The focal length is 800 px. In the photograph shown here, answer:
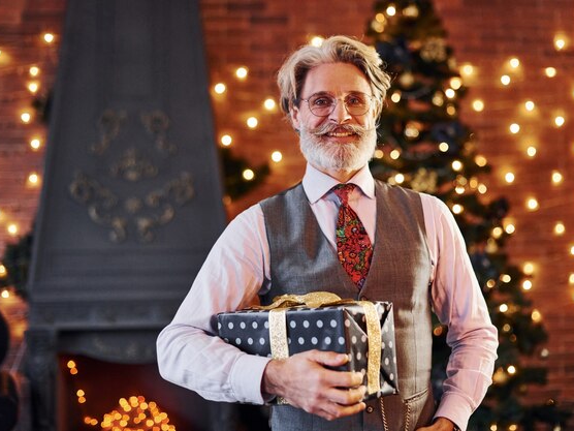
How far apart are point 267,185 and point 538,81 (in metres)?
1.66

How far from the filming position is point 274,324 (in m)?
1.36

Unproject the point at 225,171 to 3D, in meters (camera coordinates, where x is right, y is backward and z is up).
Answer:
(-0.32, -4.16, 0.23)

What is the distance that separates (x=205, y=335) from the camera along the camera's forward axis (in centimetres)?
151

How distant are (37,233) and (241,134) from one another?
1195 mm

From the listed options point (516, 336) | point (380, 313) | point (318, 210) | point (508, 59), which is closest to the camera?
point (380, 313)

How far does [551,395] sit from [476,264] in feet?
4.38

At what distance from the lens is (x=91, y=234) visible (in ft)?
12.8

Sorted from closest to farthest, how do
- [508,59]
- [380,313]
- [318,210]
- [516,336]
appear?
1. [380,313]
2. [318,210]
3. [516,336]
4. [508,59]

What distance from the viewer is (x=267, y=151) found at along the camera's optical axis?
14.4 feet

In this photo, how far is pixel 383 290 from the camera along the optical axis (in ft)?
5.10

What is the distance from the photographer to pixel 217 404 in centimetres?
383

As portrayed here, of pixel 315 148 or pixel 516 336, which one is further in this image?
pixel 516 336

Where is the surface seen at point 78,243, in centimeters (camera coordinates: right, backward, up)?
(-101, -390, -14)

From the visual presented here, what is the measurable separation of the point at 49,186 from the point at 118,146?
39cm

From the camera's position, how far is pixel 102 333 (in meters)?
3.92

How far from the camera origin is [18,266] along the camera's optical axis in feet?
13.4

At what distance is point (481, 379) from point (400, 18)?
243 cm

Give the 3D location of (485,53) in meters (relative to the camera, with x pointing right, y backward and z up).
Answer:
(1.13, -4.52, 0.92)

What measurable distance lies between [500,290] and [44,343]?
2.18 m

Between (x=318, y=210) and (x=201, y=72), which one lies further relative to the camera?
(x=201, y=72)

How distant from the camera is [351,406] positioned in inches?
49.9
